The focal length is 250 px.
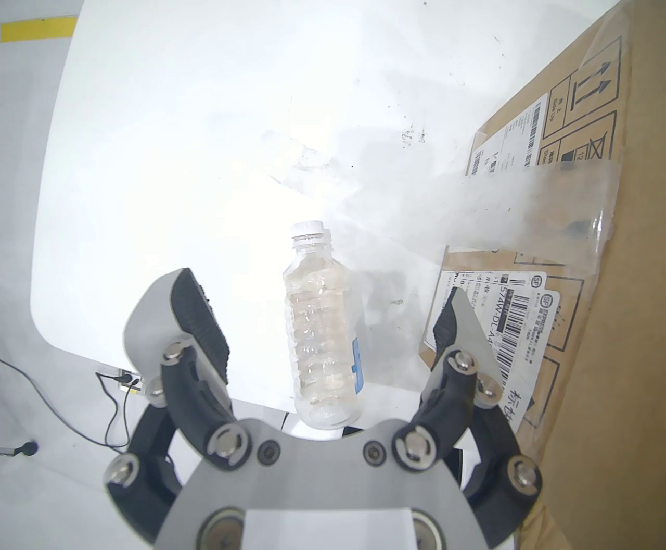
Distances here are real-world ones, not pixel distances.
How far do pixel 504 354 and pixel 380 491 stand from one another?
130 millimetres

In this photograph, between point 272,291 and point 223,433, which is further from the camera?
point 272,291

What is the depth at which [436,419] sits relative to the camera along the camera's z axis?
6.8 cm

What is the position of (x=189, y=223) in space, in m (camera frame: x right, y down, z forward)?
(-0.146, -0.059, 0.263)

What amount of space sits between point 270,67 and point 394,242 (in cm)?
21.9

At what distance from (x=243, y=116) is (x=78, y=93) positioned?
8.02 inches

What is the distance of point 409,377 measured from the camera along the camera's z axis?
270 mm

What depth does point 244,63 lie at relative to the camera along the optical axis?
0.244 metres

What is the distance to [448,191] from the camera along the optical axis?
0.812ft

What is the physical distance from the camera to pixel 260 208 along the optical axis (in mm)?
259

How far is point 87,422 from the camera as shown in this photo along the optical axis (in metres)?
0.962

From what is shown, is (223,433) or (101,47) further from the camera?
(101,47)

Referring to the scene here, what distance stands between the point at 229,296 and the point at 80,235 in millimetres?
190

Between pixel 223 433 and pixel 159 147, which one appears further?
pixel 159 147

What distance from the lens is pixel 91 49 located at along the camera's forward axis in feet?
0.811

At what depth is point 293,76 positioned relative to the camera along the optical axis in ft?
0.797

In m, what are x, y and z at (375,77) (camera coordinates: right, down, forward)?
(0.051, -0.200, 0.239)
